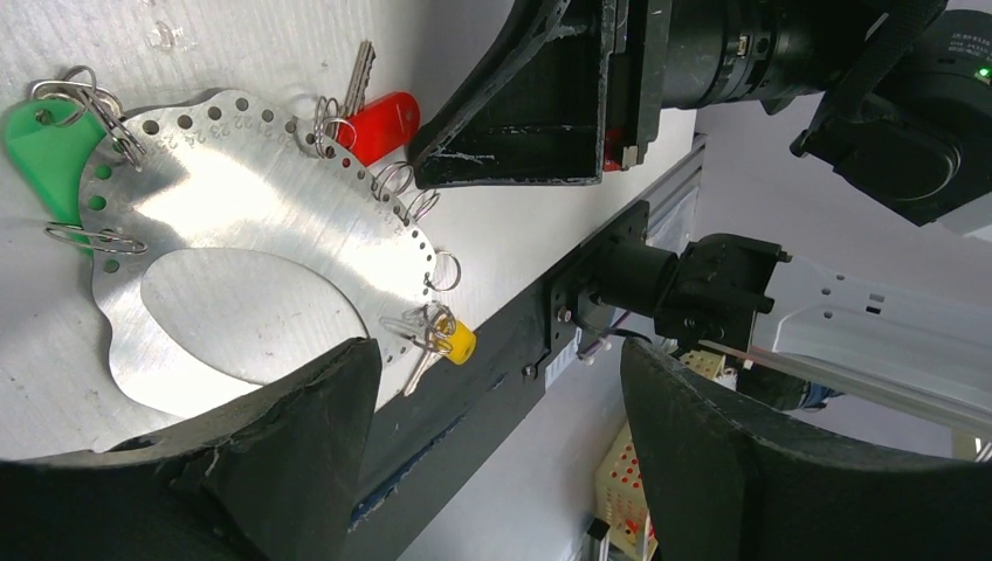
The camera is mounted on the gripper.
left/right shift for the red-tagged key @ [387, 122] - left: 50 mm
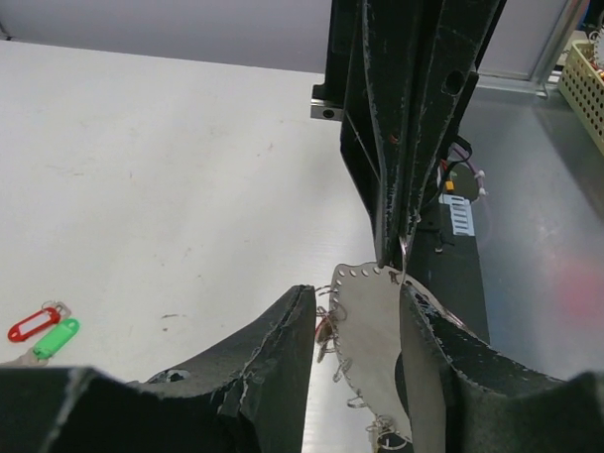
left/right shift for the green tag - left: 308 mm
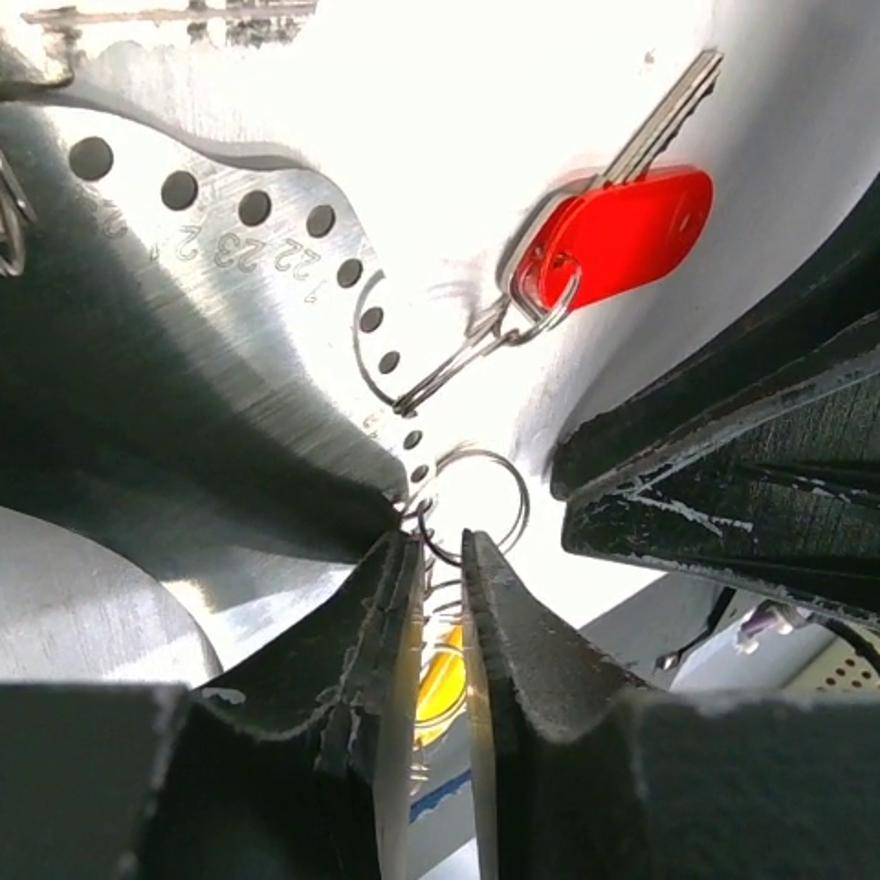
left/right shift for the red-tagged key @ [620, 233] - right: 33 mm
